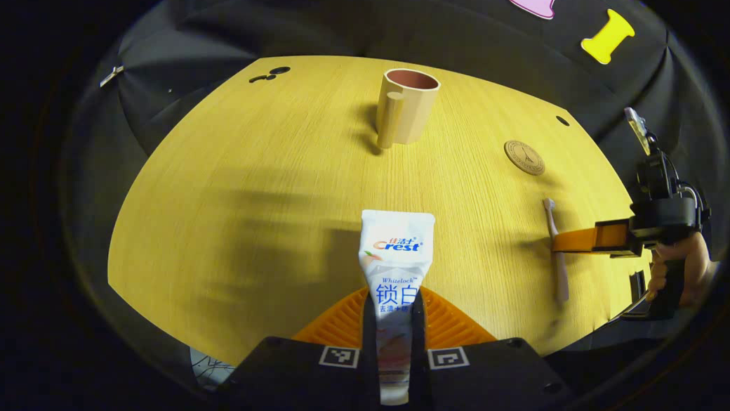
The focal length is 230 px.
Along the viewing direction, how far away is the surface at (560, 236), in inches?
8.3 in
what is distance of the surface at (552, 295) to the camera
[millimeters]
184 mm
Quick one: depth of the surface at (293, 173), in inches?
10.5 in
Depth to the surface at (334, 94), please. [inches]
14.9 in
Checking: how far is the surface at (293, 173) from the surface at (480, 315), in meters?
0.278 m
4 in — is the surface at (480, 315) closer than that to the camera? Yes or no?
No
